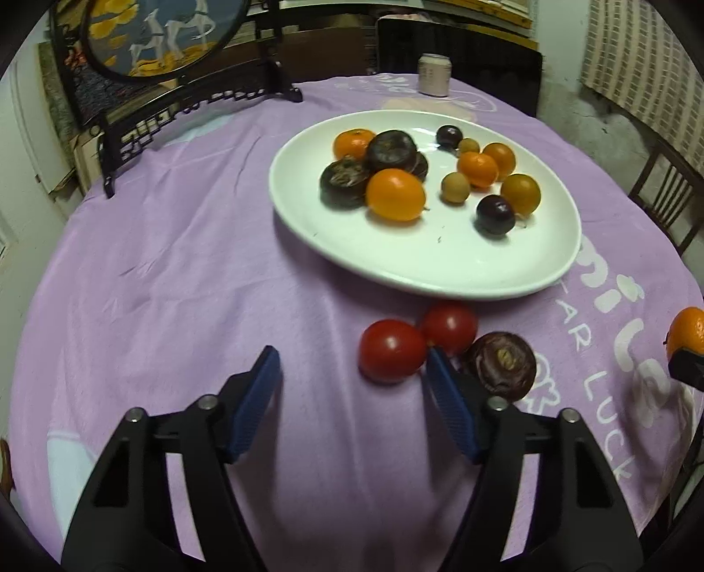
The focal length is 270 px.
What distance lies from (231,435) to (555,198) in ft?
0.897

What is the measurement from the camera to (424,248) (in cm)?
17.2

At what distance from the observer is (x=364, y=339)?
0.121 meters

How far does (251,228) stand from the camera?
0.645ft

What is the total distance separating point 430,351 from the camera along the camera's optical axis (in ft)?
0.383

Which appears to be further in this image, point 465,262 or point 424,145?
point 424,145

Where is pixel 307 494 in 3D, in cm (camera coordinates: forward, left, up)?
(9.1, 2.0, -9.6)

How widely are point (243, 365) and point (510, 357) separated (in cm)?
13.7

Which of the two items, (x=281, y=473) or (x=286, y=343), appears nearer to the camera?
(x=281, y=473)

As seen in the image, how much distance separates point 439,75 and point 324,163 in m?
0.382

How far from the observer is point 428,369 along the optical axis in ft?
0.385

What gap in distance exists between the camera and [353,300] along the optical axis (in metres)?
0.155

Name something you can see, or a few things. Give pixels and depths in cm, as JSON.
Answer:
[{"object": "mangosteen", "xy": [502, 365], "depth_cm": 11.2}]

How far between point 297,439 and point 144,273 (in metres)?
0.172

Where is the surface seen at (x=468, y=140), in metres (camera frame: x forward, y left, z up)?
(0.234, -0.121, 0.144)

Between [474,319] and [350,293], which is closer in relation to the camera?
[474,319]

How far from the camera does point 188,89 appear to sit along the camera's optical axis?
0.319 m

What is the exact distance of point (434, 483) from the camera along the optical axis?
0.094 meters
